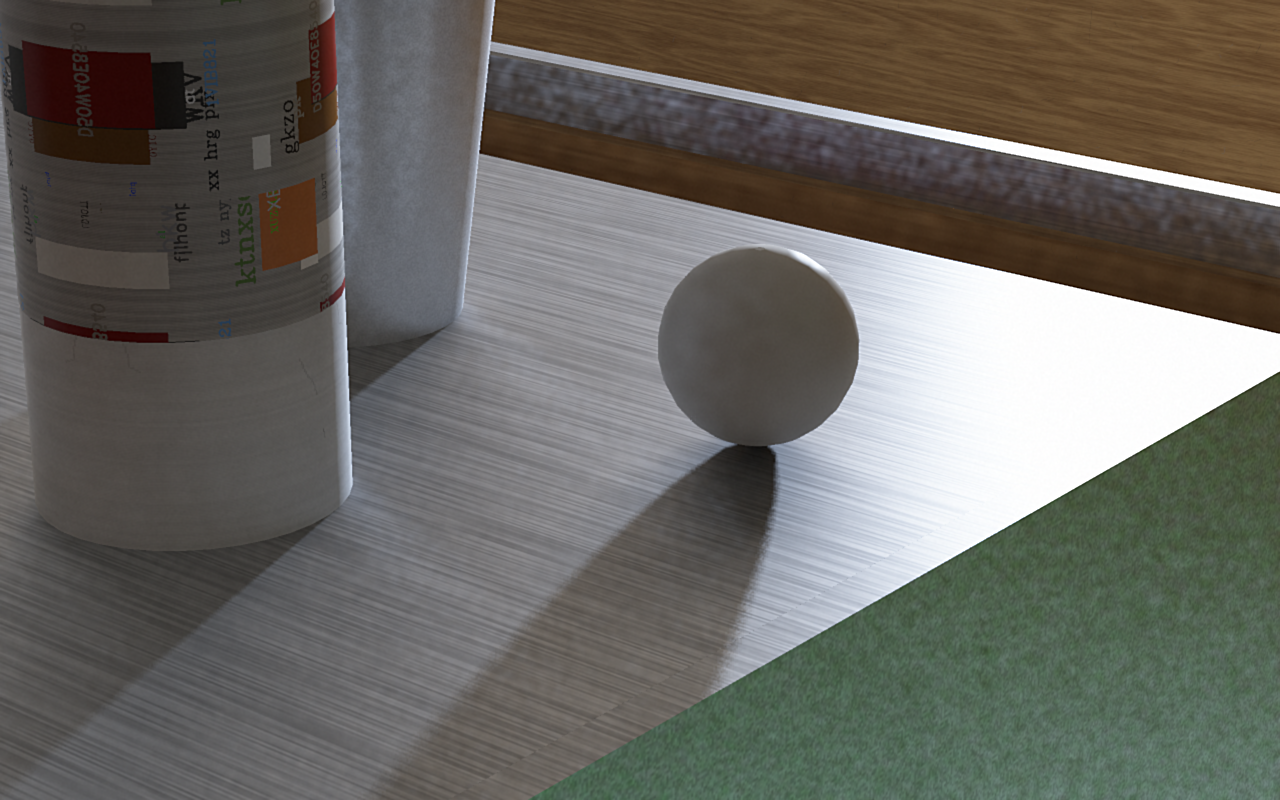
depth from camera for the ball seen at column 758, row 345
Measure in inches. Number only. 21.1
What's the camera's distance to point column 255, row 127? Measure in inches. Number only. 19.2
Find the depth of point column 110, row 100. Measure in inches. Number only. 18.9
